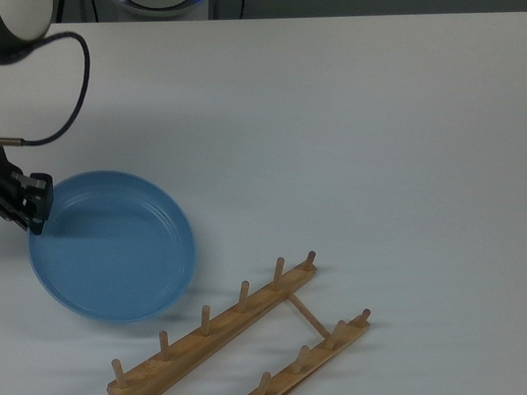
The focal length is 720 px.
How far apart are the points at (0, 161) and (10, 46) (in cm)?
16.0
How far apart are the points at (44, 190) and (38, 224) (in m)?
0.08
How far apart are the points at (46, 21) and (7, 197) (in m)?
0.23
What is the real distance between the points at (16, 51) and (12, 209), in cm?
22.4
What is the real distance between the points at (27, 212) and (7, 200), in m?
0.04
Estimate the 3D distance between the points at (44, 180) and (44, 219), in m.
0.09
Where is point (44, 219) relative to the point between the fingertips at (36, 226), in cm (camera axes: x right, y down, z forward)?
1.3, -0.6, -1.3
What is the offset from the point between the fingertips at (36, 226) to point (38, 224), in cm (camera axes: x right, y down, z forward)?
0.9, 0.0, -2.3
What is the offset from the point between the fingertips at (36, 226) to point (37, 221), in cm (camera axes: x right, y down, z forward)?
0.8, -0.3, -2.7
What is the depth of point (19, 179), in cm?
73.4
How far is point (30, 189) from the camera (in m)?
0.74
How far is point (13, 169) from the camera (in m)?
0.73
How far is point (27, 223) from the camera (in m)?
0.81
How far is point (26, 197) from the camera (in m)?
0.79
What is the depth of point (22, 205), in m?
0.79
